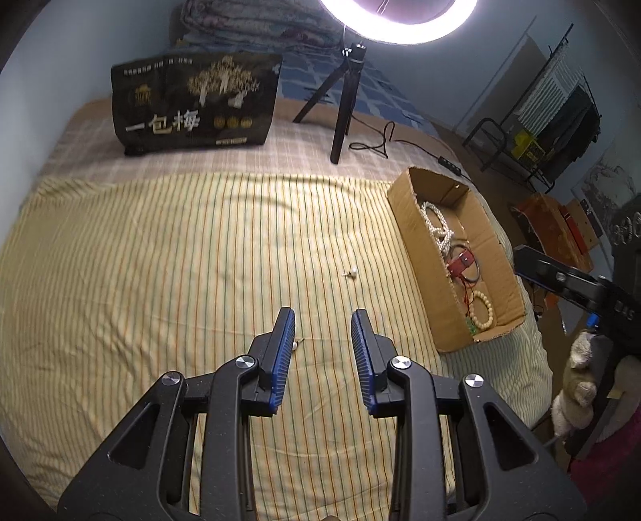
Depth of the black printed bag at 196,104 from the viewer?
Maybe 25.7 cm.

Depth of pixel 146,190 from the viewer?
Maybe 24.3 cm.

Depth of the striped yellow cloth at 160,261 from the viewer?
Maybe 21.5 cm.

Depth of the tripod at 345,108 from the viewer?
Maybe 34.3 cm.

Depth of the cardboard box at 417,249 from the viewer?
Maybe 30.1 cm.

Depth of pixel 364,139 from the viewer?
Maybe 46.3 cm.

